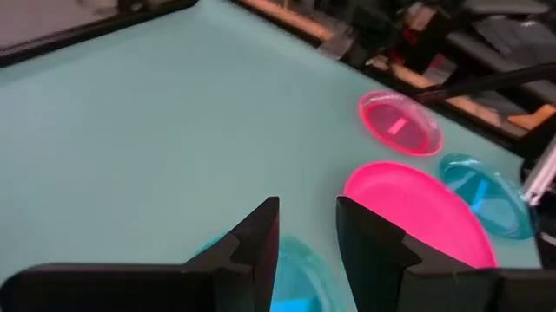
Distance from the fingertips to the pink plate at pixel (391, 187): 32 cm.
